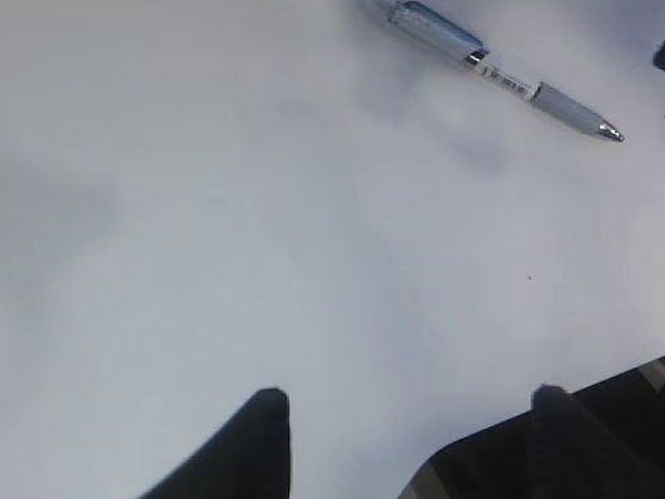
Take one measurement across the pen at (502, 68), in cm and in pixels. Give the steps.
Physical span ≈ 13.9 cm
Edge pixels: (392, 5), (622, 138)
Span in the image = sqrt((622 - 392)^2 + (138 - 5)^2) = 266 px
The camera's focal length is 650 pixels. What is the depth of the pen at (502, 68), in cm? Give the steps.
Distance from the camera = focal length * physical span / span in the image = 650 * 13.9 / 266 = 34.0 cm
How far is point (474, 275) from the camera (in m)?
0.349
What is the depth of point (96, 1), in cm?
30.7
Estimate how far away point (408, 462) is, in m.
0.351
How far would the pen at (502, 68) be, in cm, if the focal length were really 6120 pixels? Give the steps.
Distance from the camera = focal length * physical span / span in the image = 6120 * 13.9 / 266 = 319.8 cm
